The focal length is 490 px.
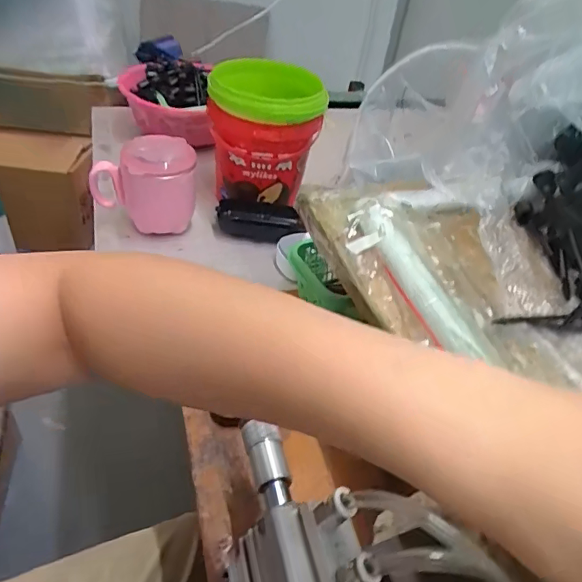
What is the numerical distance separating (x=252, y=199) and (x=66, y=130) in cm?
107.3

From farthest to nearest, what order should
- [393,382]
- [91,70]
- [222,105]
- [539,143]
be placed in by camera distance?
[91,70]
[222,105]
[539,143]
[393,382]

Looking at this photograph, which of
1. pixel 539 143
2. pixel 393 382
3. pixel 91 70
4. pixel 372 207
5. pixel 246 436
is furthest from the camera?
pixel 91 70

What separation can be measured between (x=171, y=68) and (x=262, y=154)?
277 mm

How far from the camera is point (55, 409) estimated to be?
1.15 metres

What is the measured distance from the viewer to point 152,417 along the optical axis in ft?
4.28

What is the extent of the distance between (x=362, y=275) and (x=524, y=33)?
0.18 meters

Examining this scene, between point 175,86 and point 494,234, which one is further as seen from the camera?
point 175,86

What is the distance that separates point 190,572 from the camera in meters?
0.46

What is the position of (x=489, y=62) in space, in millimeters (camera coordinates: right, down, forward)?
(133, -153, 330)

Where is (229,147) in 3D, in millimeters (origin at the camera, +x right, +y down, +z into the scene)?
(-68, -159, 547)

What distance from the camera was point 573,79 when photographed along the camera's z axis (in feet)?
0.99

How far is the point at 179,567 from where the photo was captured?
18.38 inches

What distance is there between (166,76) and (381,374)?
670mm

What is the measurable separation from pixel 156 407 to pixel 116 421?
0.10m

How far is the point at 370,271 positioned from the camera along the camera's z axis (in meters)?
0.34

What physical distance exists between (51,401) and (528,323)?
3.640 ft

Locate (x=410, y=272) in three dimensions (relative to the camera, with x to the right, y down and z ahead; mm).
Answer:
(77, -12, 318)

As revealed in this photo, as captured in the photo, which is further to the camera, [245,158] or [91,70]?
[91,70]

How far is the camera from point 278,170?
1.856 feet

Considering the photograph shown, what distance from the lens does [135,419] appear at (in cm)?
130.3

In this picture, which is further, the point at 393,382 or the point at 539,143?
the point at 539,143

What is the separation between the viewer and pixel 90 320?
215mm
